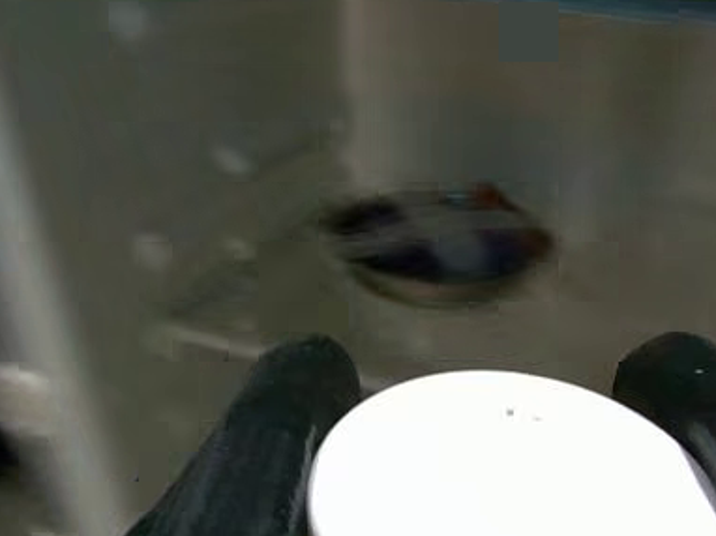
What's the distance to the spot at (x=632, y=370) from the camera position? Tell me briefly. The spot at (x=632, y=370) is at a depth of 8.6 centimetres.
Does the spot at (x=233, y=122) appear deeper in the image than the spot at (x=580, y=533)? Reply YES or NO. YES.
What's the as-the-crow-flies distance from the white cap @ (x=518, y=518) to the spot at (x=653, y=501)? Tell me briefly. The real-world distance between the white cap @ (x=518, y=518) and the spot at (x=653, y=501) is approximately 1.2 centimetres.
Determine the distance from the spot at (x=514, y=289) to the spot at (x=632, y=370). Tell me briefly. As the crow flies, the spot at (x=514, y=289) to the spot at (x=632, y=370) is 40.9 centimetres.
Distance of the spot at (x=186, y=497) relative to the spot at (x=580, y=533)? Tell me briefly. The Euclidean distance from the spot at (x=580, y=533) to the spot at (x=186, y=497) measures 3.3 centimetres.
